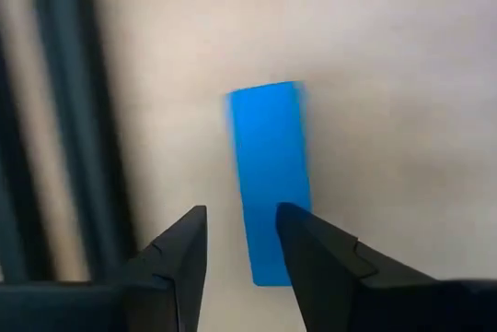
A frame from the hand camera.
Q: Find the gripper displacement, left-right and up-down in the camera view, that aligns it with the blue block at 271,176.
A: 1.0 centimeters to the right, 1.8 centimeters up
